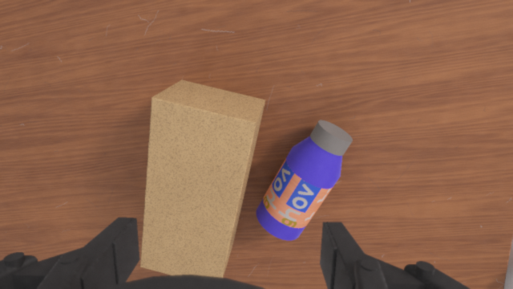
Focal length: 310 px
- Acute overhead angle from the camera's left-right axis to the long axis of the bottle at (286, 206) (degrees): 65°
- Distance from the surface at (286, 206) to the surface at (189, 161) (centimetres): 8.5 cm
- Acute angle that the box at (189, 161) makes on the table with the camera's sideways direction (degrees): 78°
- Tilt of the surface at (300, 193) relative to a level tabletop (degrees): 6°
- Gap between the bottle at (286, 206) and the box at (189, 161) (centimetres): 1.5 cm
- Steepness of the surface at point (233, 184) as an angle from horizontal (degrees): 0°
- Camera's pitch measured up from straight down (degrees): 24°
